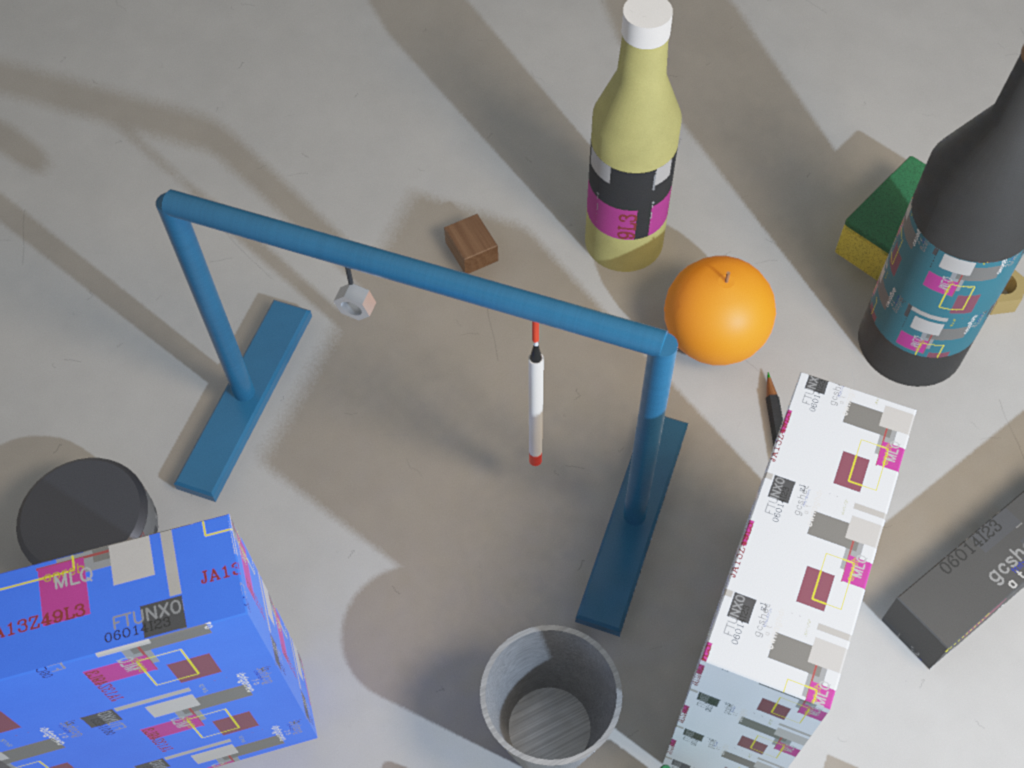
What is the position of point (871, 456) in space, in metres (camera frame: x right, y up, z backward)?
(0.184, -0.037, -0.642)

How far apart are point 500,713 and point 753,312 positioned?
1.037ft

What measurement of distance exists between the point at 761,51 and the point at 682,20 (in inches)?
2.92

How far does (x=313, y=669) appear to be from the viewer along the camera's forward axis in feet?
2.615

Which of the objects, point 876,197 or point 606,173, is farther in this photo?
point 876,197

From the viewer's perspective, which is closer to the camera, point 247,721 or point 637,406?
point 247,721

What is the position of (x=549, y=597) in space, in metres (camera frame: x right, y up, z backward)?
(0.024, -0.139, -0.819)

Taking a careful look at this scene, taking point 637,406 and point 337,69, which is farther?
point 337,69

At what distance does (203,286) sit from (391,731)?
11.67 inches

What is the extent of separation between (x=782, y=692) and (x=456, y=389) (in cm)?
38.3

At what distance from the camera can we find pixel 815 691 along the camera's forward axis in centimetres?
58.2

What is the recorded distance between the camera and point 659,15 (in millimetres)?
763

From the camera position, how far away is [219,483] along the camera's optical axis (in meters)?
0.853

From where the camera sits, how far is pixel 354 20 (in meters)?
1.087

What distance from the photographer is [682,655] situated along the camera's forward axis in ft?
2.619

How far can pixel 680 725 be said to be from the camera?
0.686 meters

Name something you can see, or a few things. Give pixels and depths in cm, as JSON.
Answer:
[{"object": "block", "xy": [471, 244], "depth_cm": 93.9}, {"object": "pen", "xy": [535, 405], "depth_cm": 74.5}]

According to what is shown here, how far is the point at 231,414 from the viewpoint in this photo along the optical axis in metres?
0.878
